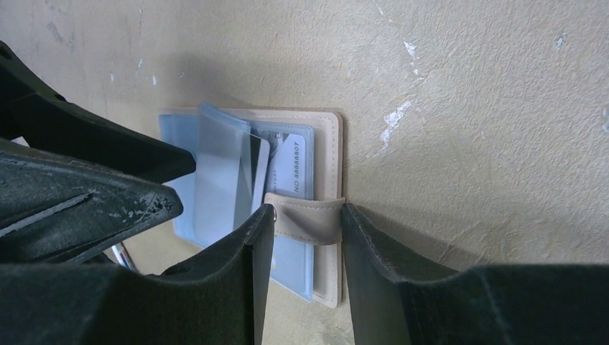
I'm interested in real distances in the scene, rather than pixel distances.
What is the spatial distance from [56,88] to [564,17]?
1.512 ft

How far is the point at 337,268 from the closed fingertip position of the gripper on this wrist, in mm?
37

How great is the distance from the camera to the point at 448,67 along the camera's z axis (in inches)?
4.38

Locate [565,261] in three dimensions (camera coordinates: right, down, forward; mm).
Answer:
(86, 28, 104)

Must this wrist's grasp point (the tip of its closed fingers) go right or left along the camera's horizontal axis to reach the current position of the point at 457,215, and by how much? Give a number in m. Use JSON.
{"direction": "right", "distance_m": 0.059}

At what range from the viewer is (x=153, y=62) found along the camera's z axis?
0.23 m

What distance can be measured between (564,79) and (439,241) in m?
0.07

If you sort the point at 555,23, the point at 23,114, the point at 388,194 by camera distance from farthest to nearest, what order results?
the point at 23,114 > the point at 388,194 > the point at 555,23

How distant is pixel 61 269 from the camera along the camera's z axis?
0.03 metres

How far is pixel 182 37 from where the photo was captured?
0.652 ft

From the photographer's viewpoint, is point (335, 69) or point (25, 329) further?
point (335, 69)

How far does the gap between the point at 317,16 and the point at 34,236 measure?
14.9cm

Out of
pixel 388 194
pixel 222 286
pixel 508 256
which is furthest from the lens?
pixel 388 194

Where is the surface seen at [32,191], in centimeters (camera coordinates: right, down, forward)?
(-10.6, 0.5, 11.8)

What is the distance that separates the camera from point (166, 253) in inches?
11.28

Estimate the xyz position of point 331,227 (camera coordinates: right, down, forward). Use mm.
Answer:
(10, 24, 151)

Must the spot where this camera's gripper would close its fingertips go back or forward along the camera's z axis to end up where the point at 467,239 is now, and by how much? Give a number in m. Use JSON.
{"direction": "back", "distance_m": 0.028}

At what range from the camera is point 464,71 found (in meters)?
0.11

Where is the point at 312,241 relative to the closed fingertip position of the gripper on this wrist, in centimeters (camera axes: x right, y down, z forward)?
(0.3, 1.7, 0.7)

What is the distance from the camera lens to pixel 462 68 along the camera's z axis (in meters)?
0.11

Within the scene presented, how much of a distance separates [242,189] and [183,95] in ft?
0.28

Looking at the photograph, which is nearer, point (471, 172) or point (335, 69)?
point (471, 172)

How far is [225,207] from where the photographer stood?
0.19 meters

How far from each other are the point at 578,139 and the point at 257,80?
139 mm

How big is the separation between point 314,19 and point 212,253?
0.11 m

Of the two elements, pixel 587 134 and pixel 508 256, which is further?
pixel 508 256

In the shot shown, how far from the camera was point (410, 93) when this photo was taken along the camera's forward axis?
12.2 centimetres
